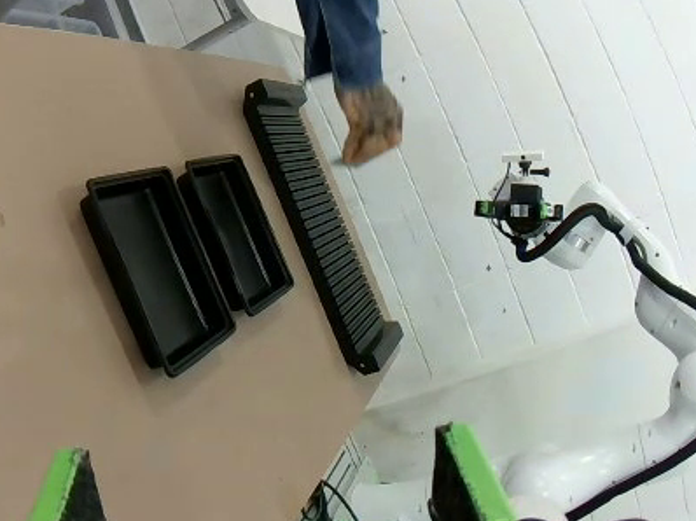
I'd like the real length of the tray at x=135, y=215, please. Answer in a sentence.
The physical length of the tray at x=135, y=215 comes to roughly 19.0 cm.
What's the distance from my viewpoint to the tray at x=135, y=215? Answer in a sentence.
The camera's distance to the tray at x=135, y=215 comes out to 62.1 cm.
